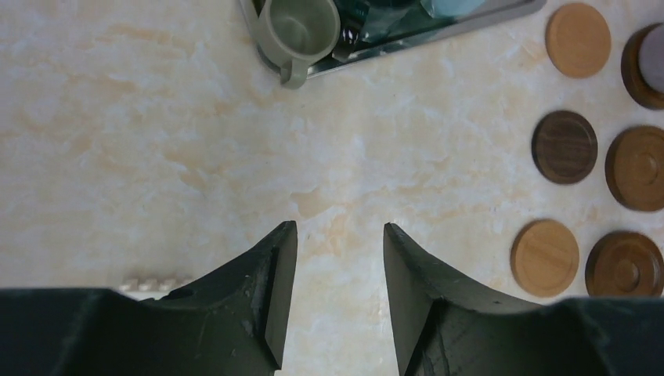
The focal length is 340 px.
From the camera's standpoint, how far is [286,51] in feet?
0.897

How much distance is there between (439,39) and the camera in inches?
14.63

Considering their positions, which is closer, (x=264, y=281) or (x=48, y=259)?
(x=264, y=281)

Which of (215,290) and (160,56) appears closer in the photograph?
(215,290)

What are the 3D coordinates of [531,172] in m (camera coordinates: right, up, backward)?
(0.228, 0.018, -0.395)

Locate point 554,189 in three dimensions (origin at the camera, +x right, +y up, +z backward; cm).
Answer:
(26.0, -0.2, -40.1)

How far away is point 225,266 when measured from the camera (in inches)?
3.73

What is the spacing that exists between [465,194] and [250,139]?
0.783 feet

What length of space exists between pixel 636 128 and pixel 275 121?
0.441 metres

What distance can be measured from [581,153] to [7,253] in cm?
59.5

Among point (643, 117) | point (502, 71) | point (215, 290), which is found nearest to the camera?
point (215, 290)

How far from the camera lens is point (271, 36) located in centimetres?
26.9

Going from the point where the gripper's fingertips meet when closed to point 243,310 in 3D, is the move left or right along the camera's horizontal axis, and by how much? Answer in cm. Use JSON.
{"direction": "left", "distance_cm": 2.0}

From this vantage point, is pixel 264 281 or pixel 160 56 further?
pixel 160 56

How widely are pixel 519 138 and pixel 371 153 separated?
0.182 m

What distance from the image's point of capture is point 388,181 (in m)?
0.357

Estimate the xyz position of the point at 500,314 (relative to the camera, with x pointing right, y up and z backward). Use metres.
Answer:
(0.020, -0.016, -0.042)

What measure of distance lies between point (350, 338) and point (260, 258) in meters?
0.284

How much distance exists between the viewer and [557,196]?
0.402 m

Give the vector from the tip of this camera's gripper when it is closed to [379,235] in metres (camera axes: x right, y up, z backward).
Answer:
(0.044, -0.030, -0.206)

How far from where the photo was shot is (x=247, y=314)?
74 millimetres

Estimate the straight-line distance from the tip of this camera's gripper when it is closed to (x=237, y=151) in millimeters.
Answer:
208

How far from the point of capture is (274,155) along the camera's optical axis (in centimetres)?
33.3

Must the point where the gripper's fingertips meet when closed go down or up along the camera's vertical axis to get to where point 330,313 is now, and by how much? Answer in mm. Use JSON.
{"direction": "down", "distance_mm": 108}

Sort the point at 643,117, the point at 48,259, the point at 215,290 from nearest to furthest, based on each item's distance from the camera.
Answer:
the point at 215,290
the point at 48,259
the point at 643,117

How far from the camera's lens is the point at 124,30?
0.305 meters

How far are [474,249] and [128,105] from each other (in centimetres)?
38.1
